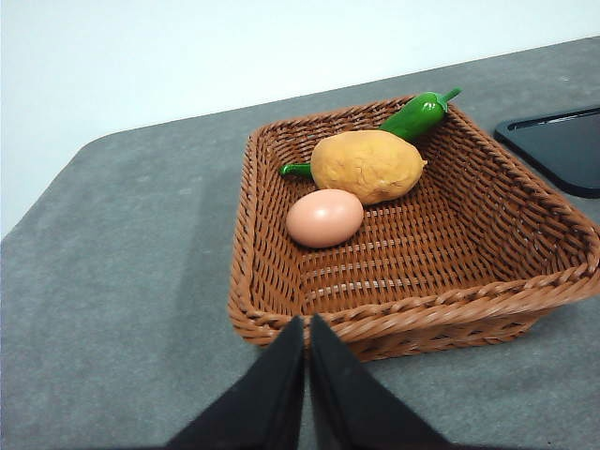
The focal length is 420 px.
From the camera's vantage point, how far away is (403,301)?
0.654ft

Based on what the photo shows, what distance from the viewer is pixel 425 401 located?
0.224 m

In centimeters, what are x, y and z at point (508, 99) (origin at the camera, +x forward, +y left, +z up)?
(54.9, -25.8, 16.2)

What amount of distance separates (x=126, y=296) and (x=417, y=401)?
23.3 centimetres

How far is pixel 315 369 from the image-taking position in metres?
0.104

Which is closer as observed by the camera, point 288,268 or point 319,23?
point 288,268

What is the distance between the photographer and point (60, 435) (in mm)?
242

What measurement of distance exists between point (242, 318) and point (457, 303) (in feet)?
0.334

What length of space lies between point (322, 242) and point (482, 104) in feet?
1.190

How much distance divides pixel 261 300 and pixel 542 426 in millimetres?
151

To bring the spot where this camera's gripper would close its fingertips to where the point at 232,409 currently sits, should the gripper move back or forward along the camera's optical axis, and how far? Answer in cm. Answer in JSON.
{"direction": "back", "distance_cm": 4.7}

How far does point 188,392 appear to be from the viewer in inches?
9.94

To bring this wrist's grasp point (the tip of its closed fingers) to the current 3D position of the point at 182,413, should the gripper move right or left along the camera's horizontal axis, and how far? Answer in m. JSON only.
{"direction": "left", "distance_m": 0.071}

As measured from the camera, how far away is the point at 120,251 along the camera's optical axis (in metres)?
0.395

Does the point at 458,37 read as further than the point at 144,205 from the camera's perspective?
Yes

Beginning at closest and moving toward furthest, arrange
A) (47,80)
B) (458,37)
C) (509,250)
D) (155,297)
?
(509,250) → (155,297) → (47,80) → (458,37)

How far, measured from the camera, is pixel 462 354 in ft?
0.800

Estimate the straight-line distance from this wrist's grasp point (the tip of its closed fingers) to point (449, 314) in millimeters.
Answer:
94

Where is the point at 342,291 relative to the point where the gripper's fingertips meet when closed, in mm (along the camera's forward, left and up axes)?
(166, -23, -15)

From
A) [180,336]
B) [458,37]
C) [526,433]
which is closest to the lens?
[526,433]

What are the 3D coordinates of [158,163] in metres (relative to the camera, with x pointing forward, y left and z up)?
(0.562, 0.195, 0.082)

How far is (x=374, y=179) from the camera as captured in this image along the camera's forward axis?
335mm

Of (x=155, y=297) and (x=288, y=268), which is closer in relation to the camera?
(x=288, y=268)

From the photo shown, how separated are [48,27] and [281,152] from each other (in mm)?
436

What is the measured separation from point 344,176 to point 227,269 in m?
0.121

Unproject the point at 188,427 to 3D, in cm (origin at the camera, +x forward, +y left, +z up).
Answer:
(7.2, 2.0, -3.4)

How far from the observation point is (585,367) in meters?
0.226
